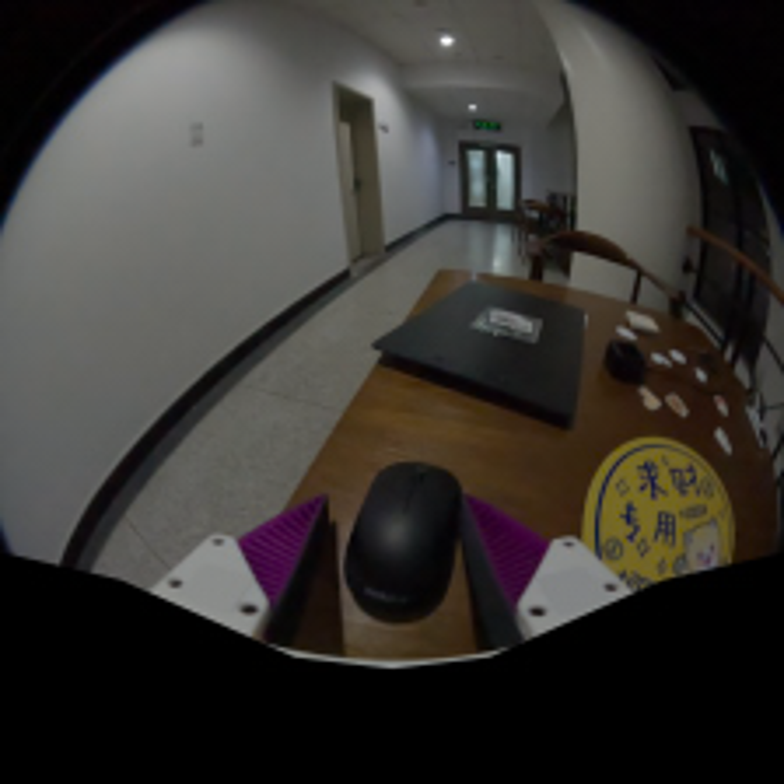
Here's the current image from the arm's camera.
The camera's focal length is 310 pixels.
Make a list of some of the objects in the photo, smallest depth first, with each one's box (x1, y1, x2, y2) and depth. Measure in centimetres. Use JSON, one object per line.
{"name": "small black round object", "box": [606, 340, 648, 385], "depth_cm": 28.5}
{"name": "black laptop", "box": [374, 280, 584, 427], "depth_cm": 32.7}
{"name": "wooden chair", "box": [532, 231, 682, 318], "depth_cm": 103.7}
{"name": "glass double door", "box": [462, 144, 522, 220], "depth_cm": 511.3}

